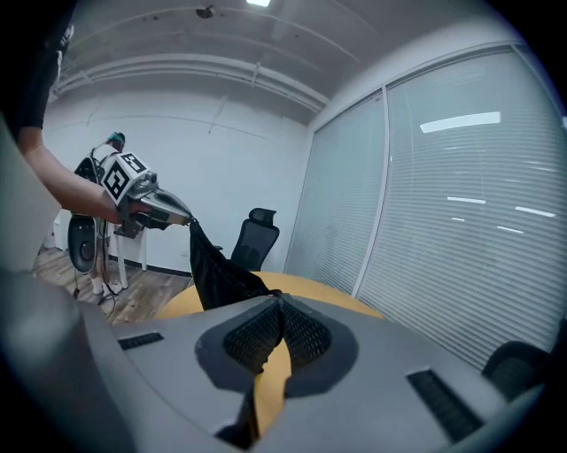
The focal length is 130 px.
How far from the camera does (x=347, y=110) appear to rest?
102.1 centimetres

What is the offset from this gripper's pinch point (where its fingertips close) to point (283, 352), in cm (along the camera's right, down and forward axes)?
(0.4, 30.6, 19.8)

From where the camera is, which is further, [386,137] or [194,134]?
[194,134]

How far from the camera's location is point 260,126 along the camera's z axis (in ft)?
5.084

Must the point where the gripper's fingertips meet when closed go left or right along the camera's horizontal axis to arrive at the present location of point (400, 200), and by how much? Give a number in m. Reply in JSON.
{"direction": "right", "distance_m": 0.641}

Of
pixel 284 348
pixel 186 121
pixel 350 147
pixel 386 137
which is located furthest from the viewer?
pixel 186 121

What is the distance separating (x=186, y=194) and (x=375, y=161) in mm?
1940

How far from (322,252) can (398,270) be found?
655mm

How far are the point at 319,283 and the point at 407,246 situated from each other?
57.1cm

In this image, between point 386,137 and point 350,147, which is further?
point 350,147

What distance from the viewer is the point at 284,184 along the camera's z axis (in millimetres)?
1717

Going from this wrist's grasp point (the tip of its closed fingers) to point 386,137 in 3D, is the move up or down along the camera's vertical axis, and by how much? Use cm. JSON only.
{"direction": "up", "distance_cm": 66.9}

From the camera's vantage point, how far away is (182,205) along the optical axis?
0.813 feet

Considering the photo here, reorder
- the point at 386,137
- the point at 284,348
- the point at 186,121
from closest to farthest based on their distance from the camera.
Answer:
the point at 284,348 < the point at 386,137 < the point at 186,121

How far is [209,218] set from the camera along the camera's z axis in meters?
1.525

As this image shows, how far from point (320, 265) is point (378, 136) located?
113.5cm

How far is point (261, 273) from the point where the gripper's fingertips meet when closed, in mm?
746

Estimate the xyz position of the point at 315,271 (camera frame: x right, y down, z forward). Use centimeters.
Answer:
(28.6, 39.3, 118.6)

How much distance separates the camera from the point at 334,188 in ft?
3.718

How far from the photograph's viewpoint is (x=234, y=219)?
1.612 m

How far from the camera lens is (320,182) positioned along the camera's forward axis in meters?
1.344

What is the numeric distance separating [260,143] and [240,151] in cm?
28.2

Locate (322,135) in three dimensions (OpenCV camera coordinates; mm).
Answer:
(457, -1146, 1419)

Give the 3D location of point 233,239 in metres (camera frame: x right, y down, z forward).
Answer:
(-0.658, 0.136, 1.646)

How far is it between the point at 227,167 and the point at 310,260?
1466 mm

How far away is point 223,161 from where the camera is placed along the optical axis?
1.482 m
